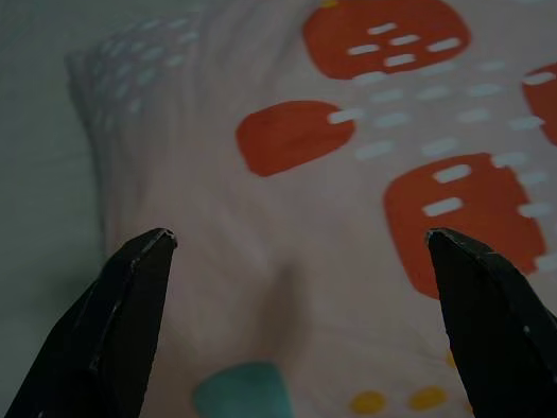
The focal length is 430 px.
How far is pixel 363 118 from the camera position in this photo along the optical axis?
221 mm

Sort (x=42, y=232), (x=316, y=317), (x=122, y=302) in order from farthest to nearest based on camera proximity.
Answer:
(x=42, y=232), (x=316, y=317), (x=122, y=302)

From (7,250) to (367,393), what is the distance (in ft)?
1.184

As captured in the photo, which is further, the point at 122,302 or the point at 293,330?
the point at 293,330

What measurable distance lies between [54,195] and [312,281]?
0.326 metres

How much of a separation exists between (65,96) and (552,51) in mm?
457

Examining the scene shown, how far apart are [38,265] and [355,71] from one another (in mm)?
331

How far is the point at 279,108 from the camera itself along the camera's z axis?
0.229 metres

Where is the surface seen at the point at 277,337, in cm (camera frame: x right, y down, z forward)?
(-0.1, 6.0, 20.5)

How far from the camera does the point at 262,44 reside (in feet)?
0.842

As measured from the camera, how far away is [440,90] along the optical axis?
22.7cm

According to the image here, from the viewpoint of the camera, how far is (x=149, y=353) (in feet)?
0.297

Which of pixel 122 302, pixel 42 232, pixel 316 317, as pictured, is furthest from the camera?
pixel 42 232

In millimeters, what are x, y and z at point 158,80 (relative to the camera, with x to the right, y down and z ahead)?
(-74, -80, 264)

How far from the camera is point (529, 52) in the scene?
237 millimetres

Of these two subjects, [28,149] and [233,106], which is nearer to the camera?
[233,106]

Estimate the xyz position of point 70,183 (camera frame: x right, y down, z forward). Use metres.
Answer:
(-0.207, -0.026, 0.427)

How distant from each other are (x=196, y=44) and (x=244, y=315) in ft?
0.563

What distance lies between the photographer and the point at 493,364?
0.263 feet

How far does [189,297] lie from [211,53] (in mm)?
147

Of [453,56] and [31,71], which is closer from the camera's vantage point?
[453,56]

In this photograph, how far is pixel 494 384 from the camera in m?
0.079

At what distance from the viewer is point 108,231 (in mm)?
262
